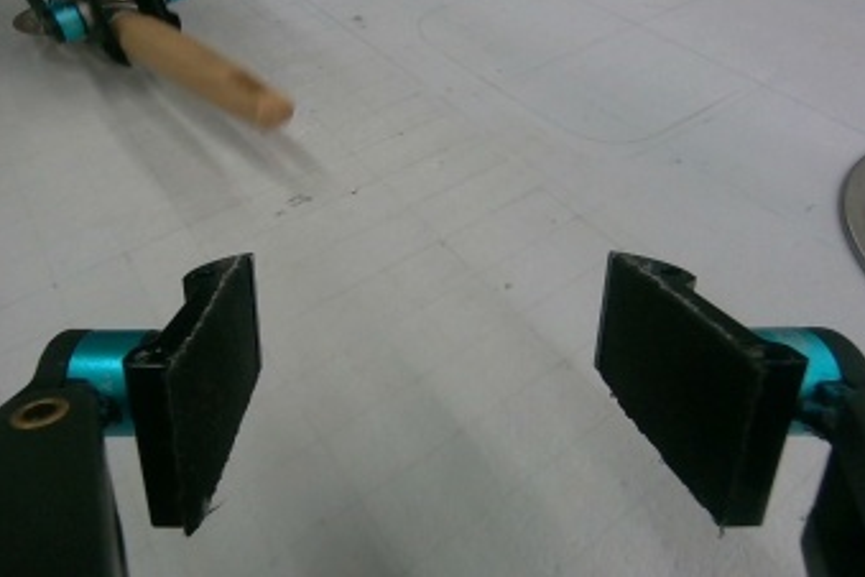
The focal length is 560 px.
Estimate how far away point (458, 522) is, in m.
0.134
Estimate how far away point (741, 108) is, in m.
0.238
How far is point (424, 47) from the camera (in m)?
0.280
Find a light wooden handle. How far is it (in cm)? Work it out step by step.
Pixel: (156, 47)
Opposite edges: (189, 91), (212, 48)
Apparent size = √((212 - 189)² + (91 - 48)²) = 49 px
Physical size ≈ 1.9 cm
Depth = focal length · physical size / apparent size = 560 · 1.9 / 49 = 21.7 cm
